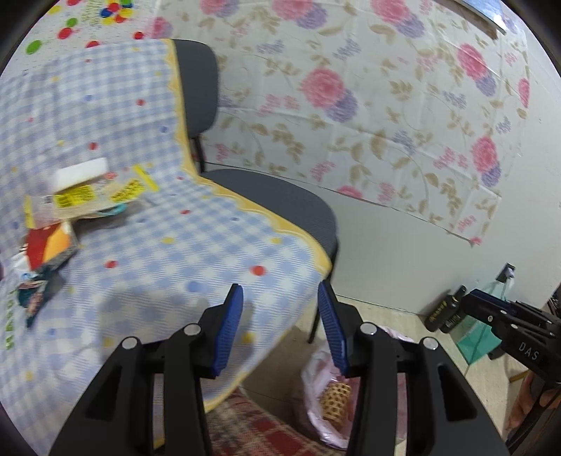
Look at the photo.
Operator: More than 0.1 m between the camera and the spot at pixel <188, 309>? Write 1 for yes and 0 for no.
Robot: 1
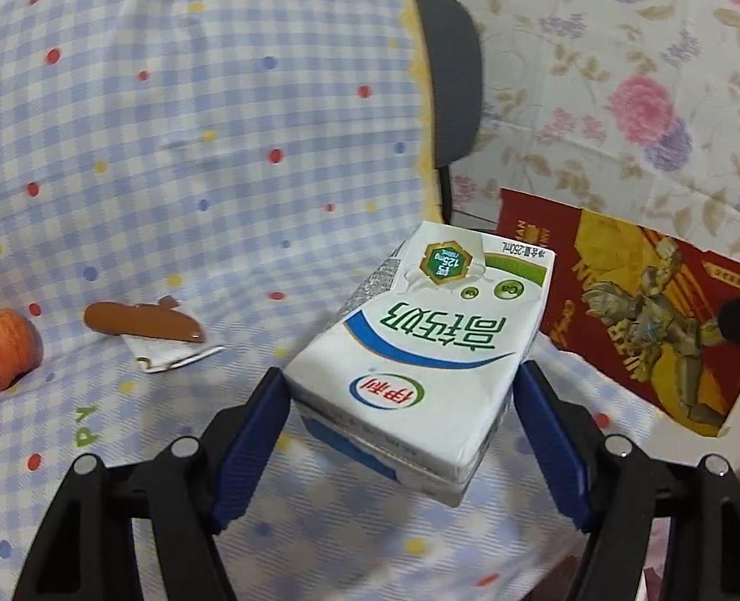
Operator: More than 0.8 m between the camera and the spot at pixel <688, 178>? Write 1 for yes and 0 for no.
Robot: 0
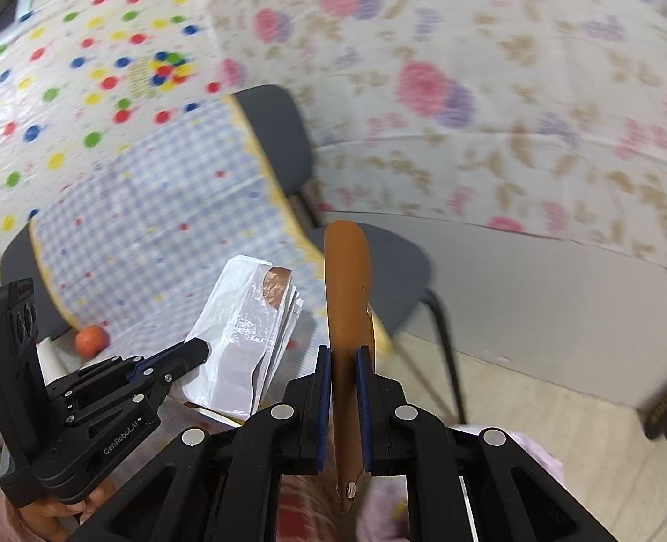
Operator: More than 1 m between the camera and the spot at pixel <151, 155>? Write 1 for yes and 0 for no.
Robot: 0
